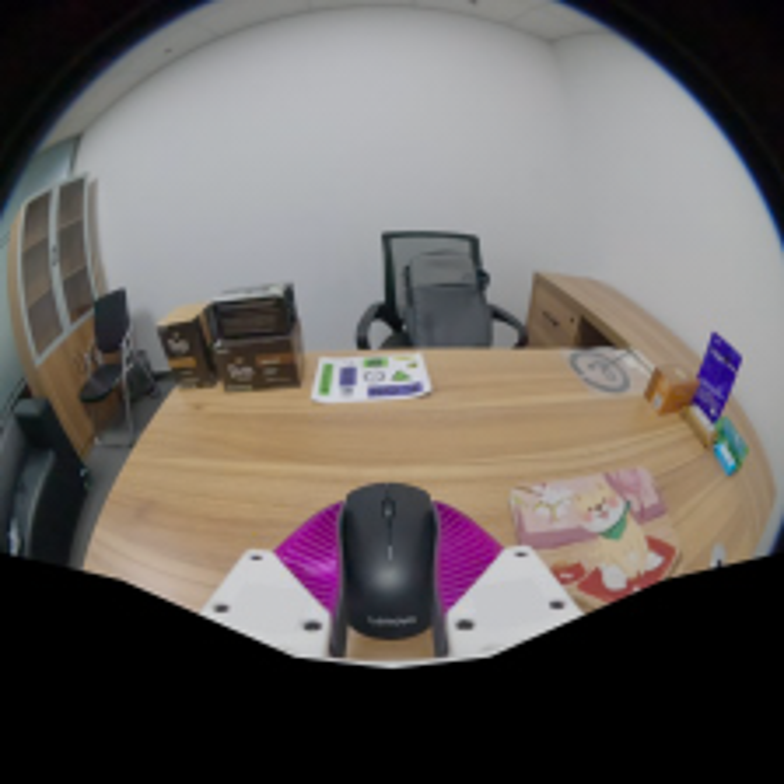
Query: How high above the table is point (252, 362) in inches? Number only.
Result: 2.3
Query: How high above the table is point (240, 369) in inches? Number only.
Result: 1.9
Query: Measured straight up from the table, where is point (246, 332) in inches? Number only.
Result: 4.3
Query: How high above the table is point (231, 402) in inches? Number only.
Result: 0.0
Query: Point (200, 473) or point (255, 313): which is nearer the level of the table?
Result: point (200, 473)
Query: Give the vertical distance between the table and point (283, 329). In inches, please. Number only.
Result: 4.3
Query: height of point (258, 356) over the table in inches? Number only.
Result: 2.7
